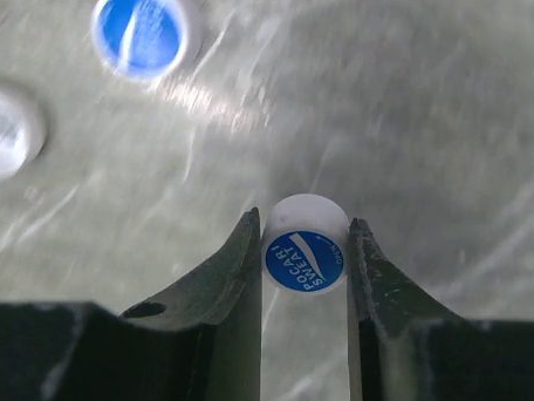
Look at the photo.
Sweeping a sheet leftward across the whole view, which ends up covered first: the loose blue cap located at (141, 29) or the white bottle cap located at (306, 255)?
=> The white bottle cap
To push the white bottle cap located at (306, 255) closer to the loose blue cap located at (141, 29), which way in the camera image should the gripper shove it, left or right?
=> Left
